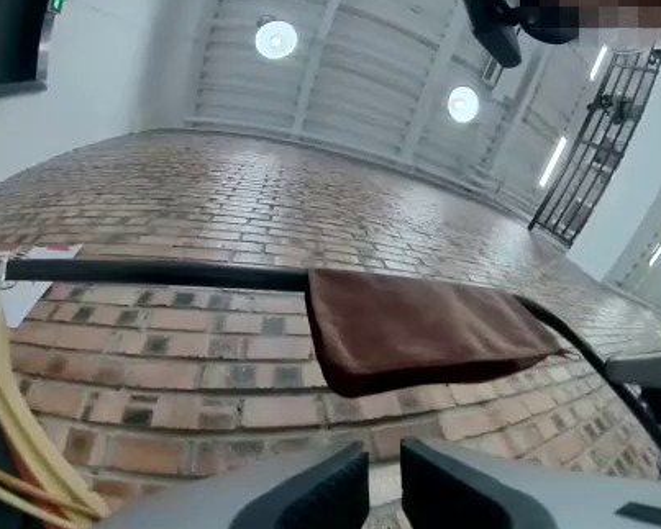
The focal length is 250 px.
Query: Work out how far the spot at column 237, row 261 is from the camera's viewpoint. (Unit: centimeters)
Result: Approximately 63.2 cm.
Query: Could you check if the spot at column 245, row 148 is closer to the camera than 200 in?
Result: Yes.
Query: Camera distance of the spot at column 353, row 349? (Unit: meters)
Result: 0.175 m from the camera.
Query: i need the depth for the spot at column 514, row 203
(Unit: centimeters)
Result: Roughly 452.6 cm from the viewpoint.
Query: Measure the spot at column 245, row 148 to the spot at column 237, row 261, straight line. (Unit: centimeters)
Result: It's about 206.6 cm.
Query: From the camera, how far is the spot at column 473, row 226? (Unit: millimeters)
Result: 1736 mm, roughly.
